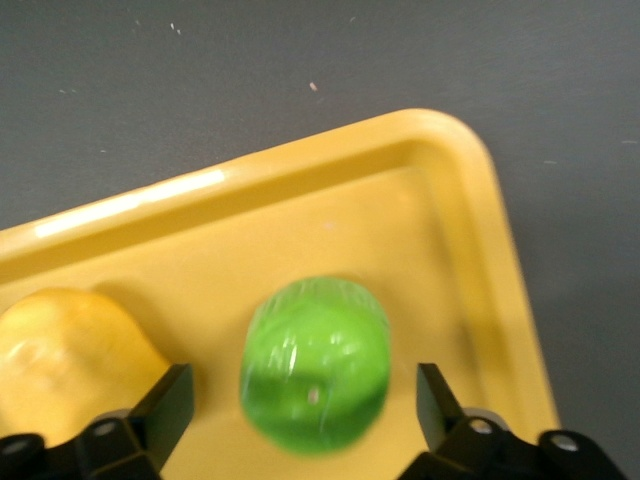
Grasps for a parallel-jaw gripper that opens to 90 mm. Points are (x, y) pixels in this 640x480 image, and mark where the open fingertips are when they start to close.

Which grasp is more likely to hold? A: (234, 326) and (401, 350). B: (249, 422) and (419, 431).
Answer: A

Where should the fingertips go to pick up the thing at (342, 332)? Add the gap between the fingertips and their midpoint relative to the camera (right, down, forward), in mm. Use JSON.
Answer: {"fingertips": [[222, 348], [407, 355]], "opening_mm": 86, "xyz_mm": [-3, 51, 179]}

